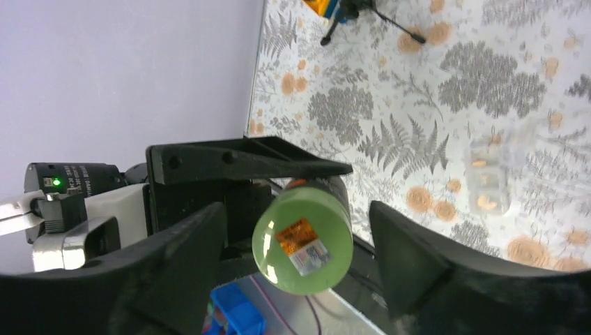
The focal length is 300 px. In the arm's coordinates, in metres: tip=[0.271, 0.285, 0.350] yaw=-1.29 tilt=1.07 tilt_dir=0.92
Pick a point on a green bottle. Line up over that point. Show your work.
Green bottle: pixel (302, 237)
Spot straight below the gripper: (296, 208)
Gap right in the picture ≈ 0.007 m
Gap up in the picture ≈ -0.013 m
Picture right, in the arm's axes = (cos(yaw), sin(yaw)) = (cos(-1.29), sin(-1.29)) = (0.277, -0.961)
Picture up, in the arm's axes = (-sin(yaw), cos(yaw)) = (0.961, 0.277)
Move = gap right · picture right + gap up · picture up = 0.007 · (0.277, -0.961) + (-0.013) · (0.961, 0.277) = (-0.011, -0.010) m
Goal = tip + move = (0.271, 0.285) + (-0.011, -0.010) = (0.260, 0.275) m
Distance to move = √((-0.011)² + (-0.010)²) = 0.015 m
Already lined up (within 0.02 m)? 0.015 < 0.02, so yes
